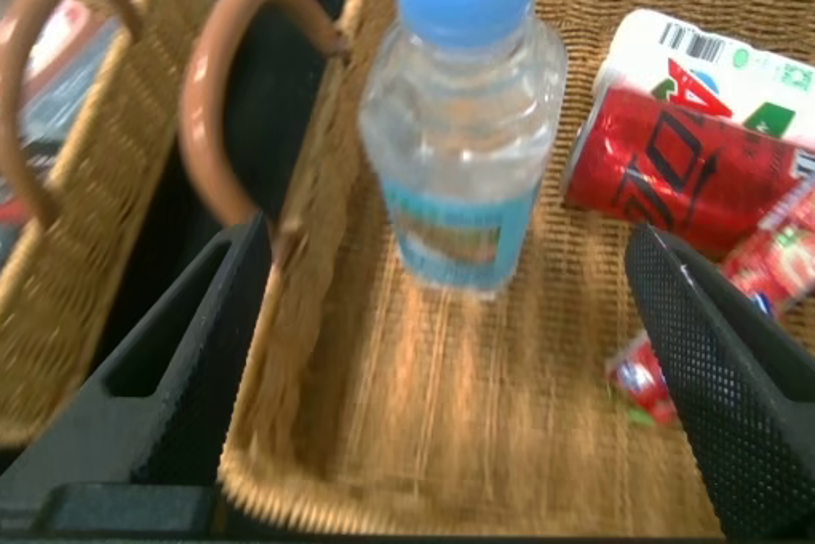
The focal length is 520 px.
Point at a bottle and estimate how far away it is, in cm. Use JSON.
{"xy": [461, 111], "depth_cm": 13.5}
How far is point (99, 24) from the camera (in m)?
0.311
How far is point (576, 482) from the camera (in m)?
0.225
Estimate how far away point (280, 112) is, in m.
0.319
